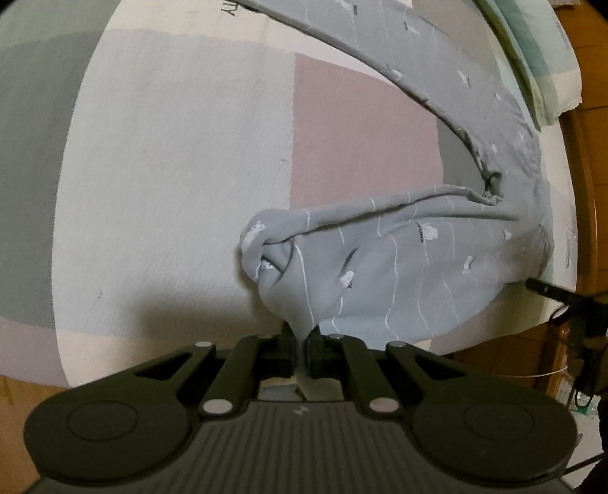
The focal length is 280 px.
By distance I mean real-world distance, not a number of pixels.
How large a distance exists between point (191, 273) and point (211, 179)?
0.195ft

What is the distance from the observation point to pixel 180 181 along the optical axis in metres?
0.157

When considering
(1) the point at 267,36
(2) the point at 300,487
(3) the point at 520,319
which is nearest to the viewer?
(2) the point at 300,487

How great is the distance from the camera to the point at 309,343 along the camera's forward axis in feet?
0.342

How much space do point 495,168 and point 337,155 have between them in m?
0.242

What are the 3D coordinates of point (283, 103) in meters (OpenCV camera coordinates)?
(-0.017, -0.112, 0.186)

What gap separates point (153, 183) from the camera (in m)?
0.150

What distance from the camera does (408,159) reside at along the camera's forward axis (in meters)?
0.237

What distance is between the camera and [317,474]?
41 millimetres

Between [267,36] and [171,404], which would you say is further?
[267,36]

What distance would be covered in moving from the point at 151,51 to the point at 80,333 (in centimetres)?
19.6

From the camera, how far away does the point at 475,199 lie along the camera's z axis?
25.6cm

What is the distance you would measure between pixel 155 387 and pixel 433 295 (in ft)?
0.735

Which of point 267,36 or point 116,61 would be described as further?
point 267,36

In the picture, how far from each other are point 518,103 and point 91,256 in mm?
653

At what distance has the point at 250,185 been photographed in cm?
17.7

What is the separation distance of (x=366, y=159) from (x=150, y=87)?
0.173 m

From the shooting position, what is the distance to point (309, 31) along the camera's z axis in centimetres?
19.2

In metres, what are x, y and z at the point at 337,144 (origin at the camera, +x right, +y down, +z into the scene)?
(0.024, -0.086, 0.205)

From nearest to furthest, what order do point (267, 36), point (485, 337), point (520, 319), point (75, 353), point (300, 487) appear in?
point (300, 487) < point (75, 353) < point (267, 36) < point (485, 337) < point (520, 319)

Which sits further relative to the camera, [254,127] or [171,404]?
[254,127]

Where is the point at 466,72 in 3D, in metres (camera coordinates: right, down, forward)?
(0.229, -0.263, 0.294)

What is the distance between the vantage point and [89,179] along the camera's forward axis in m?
0.131
